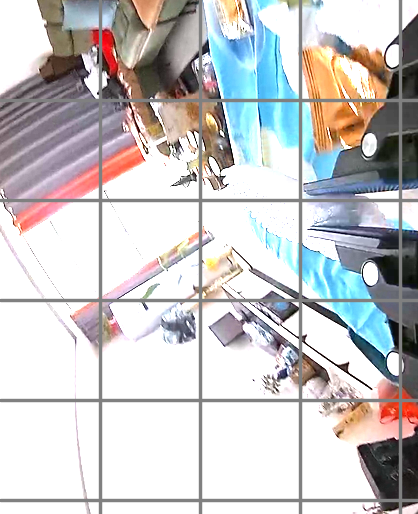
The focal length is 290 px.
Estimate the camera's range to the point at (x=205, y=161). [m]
1.24

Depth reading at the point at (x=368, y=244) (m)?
0.08

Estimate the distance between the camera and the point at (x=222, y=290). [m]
3.36

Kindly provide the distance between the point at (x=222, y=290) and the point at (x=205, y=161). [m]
2.27

